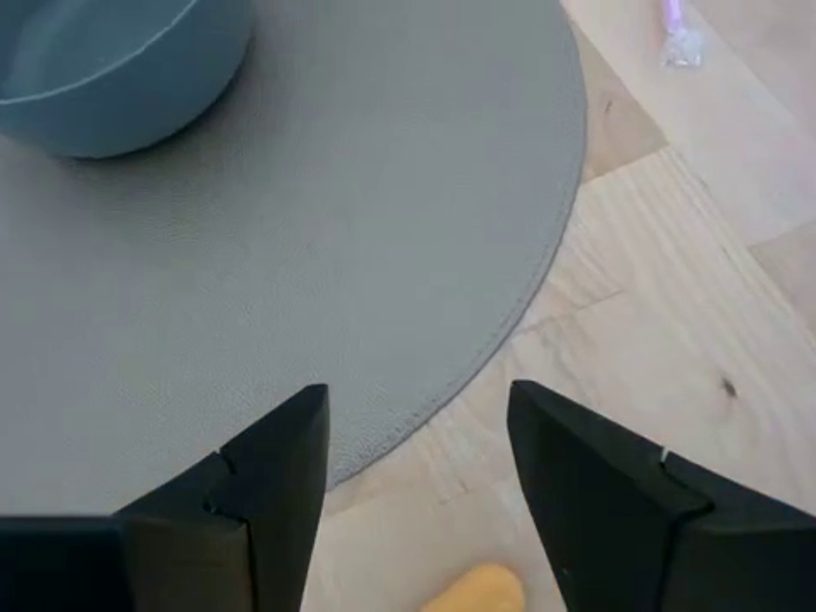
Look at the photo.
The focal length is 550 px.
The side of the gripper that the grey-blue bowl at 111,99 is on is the left.
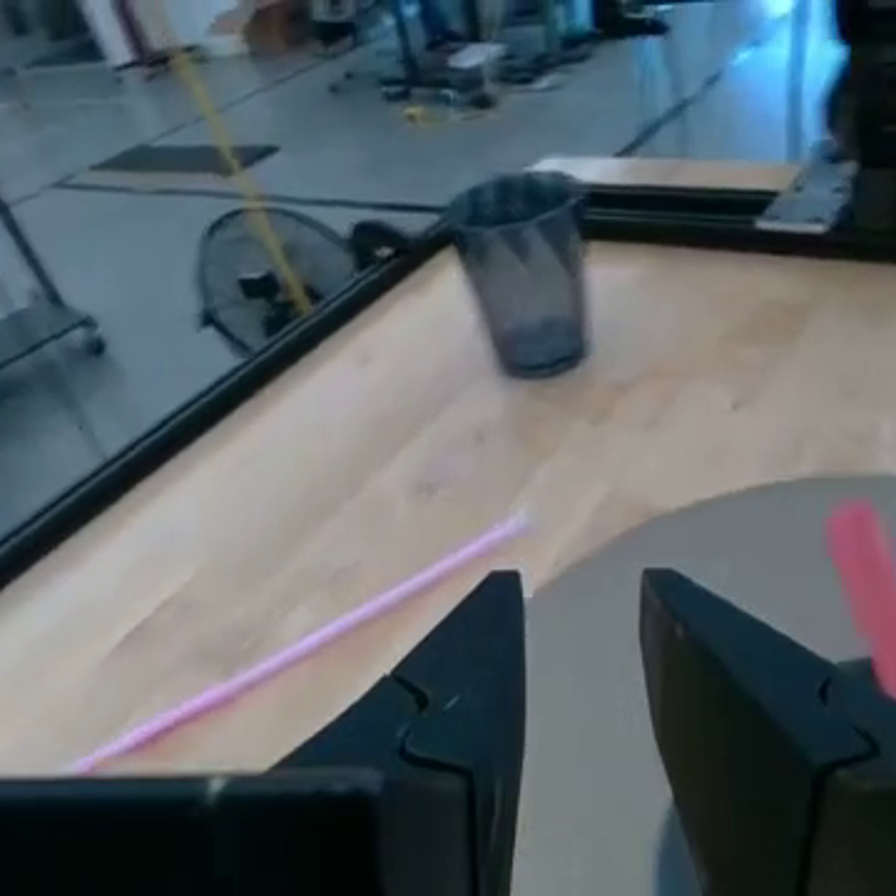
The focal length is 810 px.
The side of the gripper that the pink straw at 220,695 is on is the left.
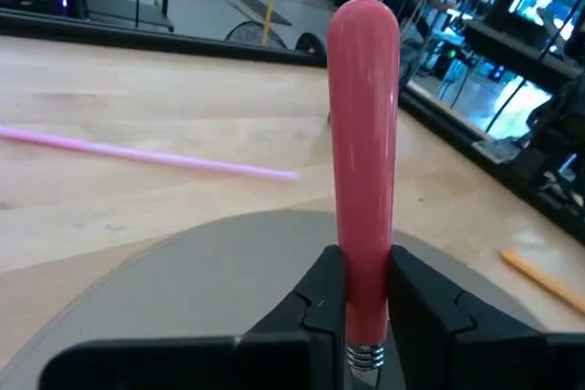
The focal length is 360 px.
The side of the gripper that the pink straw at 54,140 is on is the left.
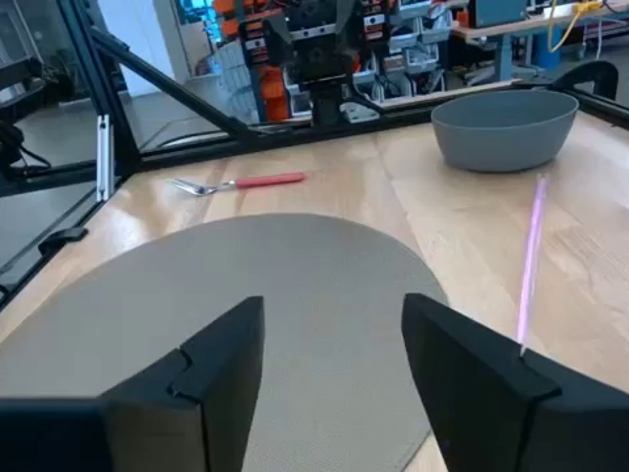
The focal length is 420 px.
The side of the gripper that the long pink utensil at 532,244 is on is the right.
